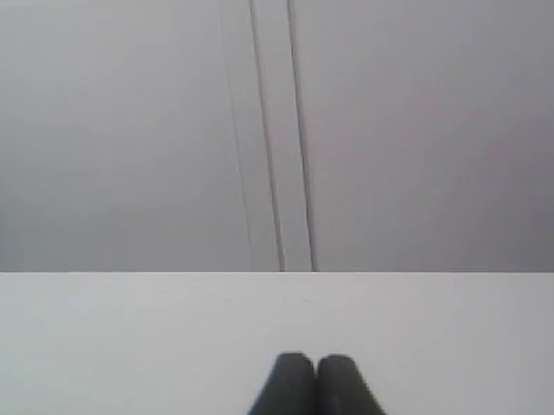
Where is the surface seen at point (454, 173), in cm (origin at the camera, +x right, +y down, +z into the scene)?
(26.0, -4.9, 98.3)

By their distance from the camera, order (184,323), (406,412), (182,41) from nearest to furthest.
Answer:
(406,412) < (184,323) < (182,41)

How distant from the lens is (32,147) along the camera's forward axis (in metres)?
1.129

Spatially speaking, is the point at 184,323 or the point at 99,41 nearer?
the point at 184,323

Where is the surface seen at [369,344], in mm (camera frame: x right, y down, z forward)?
(96, 142, 697)

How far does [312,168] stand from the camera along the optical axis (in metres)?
1.029

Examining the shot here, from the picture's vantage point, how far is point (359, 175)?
1016 mm

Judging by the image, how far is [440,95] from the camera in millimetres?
944

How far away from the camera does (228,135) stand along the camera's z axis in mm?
1039

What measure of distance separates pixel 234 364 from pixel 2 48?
2.214ft

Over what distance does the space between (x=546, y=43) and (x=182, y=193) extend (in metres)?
0.582

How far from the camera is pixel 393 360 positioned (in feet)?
2.180

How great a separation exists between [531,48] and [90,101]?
0.653 meters

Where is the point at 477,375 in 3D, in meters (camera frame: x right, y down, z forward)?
(0.189, 0.159, 0.630)

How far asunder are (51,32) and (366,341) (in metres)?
0.682

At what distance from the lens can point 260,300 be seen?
31.64 inches

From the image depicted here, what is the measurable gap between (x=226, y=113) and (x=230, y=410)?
0.522m

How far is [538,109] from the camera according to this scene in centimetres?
92.2

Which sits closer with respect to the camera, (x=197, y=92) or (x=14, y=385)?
(x=14, y=385)

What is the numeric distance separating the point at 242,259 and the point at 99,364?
0.428 metres

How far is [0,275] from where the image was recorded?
37.02 inches

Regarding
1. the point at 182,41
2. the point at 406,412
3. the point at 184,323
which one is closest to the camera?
the point at 406,412
